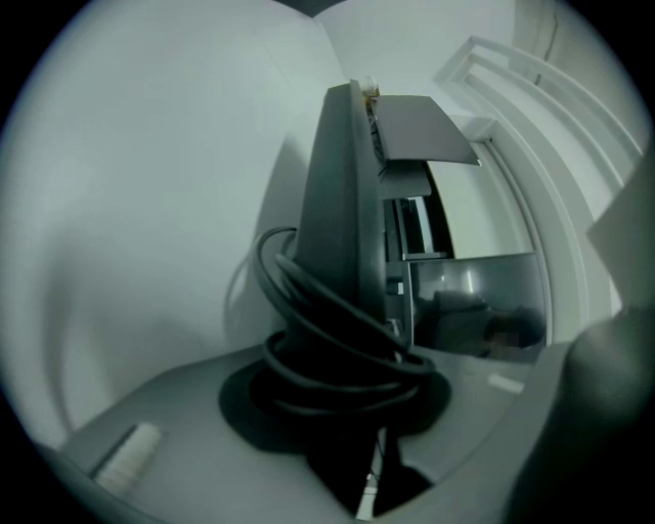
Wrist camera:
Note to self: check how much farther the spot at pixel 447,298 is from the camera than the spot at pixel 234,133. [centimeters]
22.0 cm
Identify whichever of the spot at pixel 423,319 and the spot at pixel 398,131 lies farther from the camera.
the spot at pixel 398,131
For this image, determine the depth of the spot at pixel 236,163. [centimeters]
7.0 cm
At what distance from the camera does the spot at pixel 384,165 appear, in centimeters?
56.5 cm
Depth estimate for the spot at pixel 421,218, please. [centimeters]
86.9 cm
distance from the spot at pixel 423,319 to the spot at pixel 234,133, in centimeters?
39.9 cm
